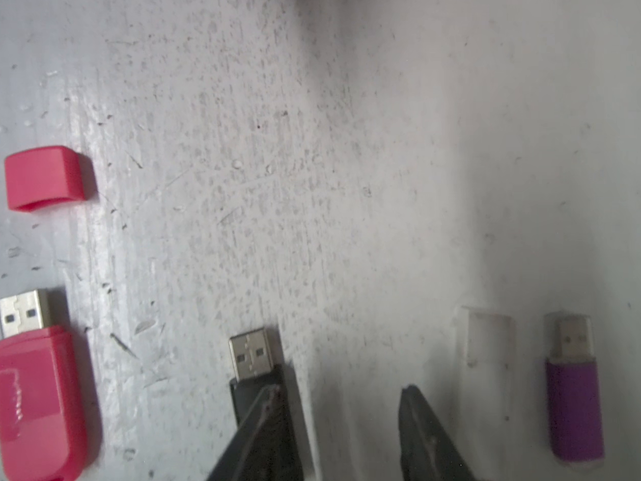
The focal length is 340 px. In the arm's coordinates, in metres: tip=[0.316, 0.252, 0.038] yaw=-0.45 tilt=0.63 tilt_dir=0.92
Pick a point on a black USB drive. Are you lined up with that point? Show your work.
Black USB drive: pixel (257, 367)
Going straight down, the gripper lands at: (331, 376)
Gap right in the image ≈ -0.026 m
Gap up in the image ≈ 0.003 m
Image right, in the arm's axes = (cos(yaw), sin(yaw)) = (cos(-0.45), sin(-0.45)) = (0.900, -0.435)
Image up, in the arm's axes = (-sin(yaw), cos(yaw)) = (0.435, 0.900)
Move = gap right × image right + gap up × image up = -0.026 × (0.900, -0.435) + 0.003 × (0.435, 0.900) = (-0.022, 0.014) m
New position = tip + move = (0.316, 0.252) + (-0.022, 0.014) = (0.294, 0.266) m
Length of the move = √((-0.022)² + 0.014²) = 0.026 m
Lined up (within 0.02 m)? 0.026 ≥ 0.02, so no
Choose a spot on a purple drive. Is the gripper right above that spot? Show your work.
Purple drive: pixel (574, 382)
Going straight down, the gripper lands at: (331, 376)
Gap right in the image ≈ 0.087 m
Gap up in the image ≈ -0.003 m
Image right, in the arm's axes = (cos(yaw), sin(yaw)) = (cos(-0.45), sin(-0.45)) = (0.900, -0.435)
Image up, in the arm's axes = (-sin(yaw), cos(yaw)) = (0.435, 0.900)
Move = gap right × image right + gap up × image up = 0.087 × (0.900, -0.435) + (-0.003) × (0.435, 0.900) = (0.077, -0.041) m
New position = tip + move = (0.316, 0.252) + (0.077, -0.041) = (0.393, 0.211) m
Length of the move = √(0.077² + (-0.041)²) = 0.087 m
Lined up (within 0.02 m)? 0.087 ≥ 0.02, so no
